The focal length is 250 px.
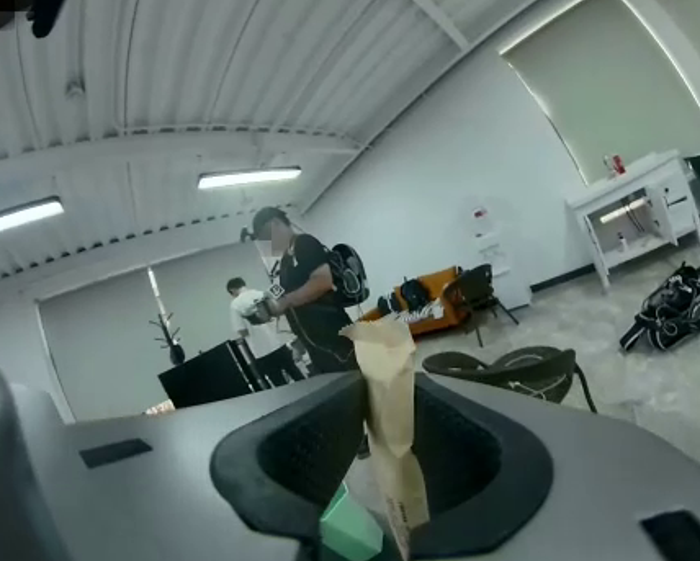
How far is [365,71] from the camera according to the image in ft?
6.58

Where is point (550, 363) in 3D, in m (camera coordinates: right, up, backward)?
(0.568, -0.263, -0.571)

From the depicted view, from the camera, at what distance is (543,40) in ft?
4.45

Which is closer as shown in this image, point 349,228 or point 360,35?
point 360,35

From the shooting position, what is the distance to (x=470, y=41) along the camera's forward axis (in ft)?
5.46

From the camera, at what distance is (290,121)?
2380 mm

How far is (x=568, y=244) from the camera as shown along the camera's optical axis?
1939mm

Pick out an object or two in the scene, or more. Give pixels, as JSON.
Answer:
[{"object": "paper-wrapped toothbrush", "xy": [383, 403]}]

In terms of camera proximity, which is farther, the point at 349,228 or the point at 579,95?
the point at 349,228

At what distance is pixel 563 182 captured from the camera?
1792 millimetres

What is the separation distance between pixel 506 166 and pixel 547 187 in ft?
1.63

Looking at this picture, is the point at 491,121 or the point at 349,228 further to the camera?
the point at 349,228

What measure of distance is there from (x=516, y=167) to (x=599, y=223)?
104.2 centimetres

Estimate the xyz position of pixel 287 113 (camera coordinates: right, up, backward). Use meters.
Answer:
(-0.697, 1.674, -2.201)

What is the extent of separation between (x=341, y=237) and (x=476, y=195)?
2334 millimetres

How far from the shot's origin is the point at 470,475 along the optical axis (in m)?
0.07

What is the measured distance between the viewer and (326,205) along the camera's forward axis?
4.17m

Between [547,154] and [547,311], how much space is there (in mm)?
1594
